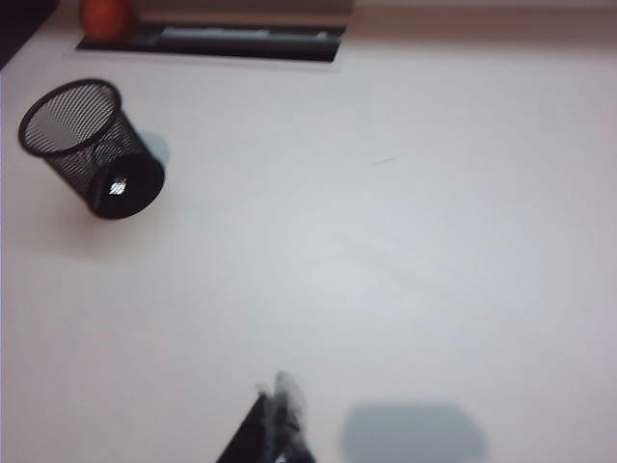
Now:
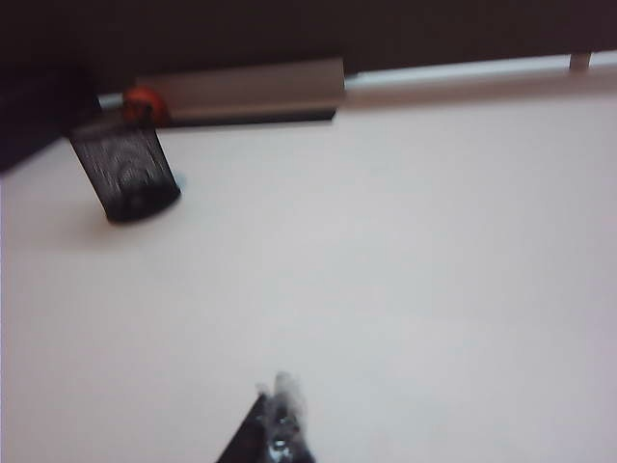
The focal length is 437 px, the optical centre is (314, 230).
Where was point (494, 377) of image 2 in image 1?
out of view
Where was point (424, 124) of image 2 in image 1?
[442, 82]
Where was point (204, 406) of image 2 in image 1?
out of view
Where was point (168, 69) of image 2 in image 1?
out of view
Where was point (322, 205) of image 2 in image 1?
[320, 215]
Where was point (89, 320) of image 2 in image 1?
[90, 357]
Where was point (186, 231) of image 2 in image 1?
[175, 237]
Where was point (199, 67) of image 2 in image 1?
out of view
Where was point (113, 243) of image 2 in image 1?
[99, 244]
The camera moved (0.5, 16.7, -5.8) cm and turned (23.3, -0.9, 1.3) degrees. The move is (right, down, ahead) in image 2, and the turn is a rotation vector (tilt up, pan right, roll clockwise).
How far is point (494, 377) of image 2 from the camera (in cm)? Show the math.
Match in image 1: out of view, so can't triangulate
Depth by eye ~ 24.6 cm
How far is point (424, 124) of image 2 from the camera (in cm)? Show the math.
Match in image 1: (442, 82)
Lens distortion: small
With the camera's turn undone = (442, 82) rotated by (-23.3, 0.9, -1.3) degrees = (442, 262)
Shift in y = 262 - 124 = 138 px
Pixels from centre = 262 - 230 = 32 px
Depth = (focal length * move down - pixels from centre * move ahead) / shift = (437 * 16.7 - 32 * (-5.8)) / 138 = (7297.9 - (-185.6)) / 138 = 7483.5 / 138 = 54.2 cm
